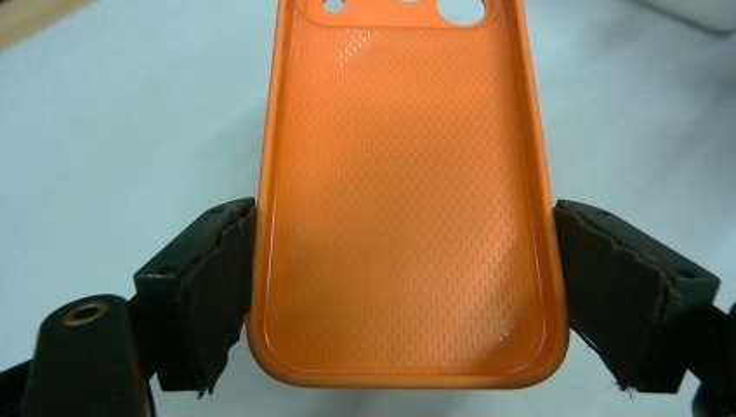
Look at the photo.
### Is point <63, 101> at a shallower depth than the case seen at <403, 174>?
no

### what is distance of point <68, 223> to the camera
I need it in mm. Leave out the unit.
201

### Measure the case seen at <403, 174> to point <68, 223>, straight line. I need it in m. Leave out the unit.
0.200

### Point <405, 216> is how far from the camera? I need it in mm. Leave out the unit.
95

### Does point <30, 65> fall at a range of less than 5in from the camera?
no

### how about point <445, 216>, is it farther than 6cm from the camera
yes

